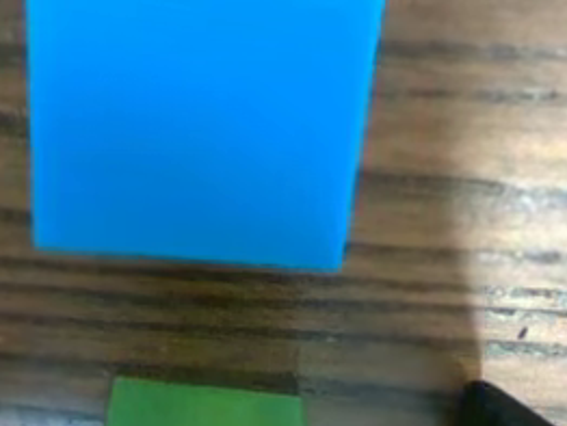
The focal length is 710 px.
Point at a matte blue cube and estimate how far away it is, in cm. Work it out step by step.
Location: (204, 18)
Opposite edges: (28, 76), (367, 101)
Span in the image = sqrt((367 - 28)^2 + (101 - 76)^2) = 340 px
Actual span ≈ 2.6 cm
Depth = focal length * actual span / span in the image = 710 * 2.6 / 340 = 5.4 cm
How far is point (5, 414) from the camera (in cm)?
9.9
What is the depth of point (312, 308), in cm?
9.2
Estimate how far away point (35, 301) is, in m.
0.092
